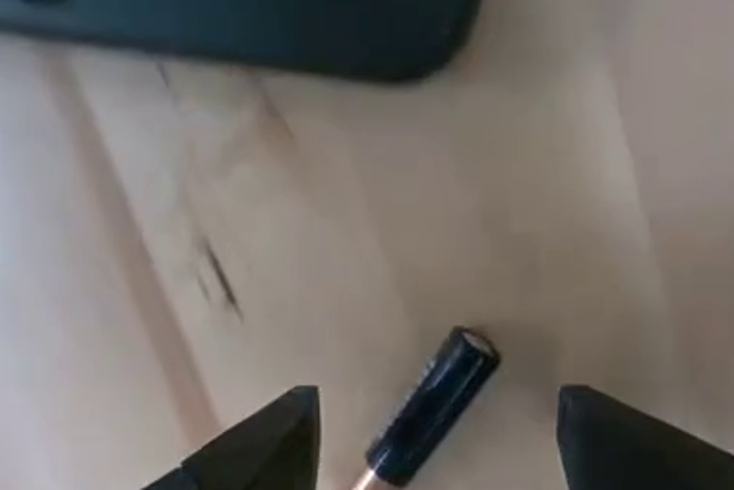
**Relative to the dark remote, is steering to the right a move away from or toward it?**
away from

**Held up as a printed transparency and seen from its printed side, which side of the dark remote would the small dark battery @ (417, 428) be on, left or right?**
right

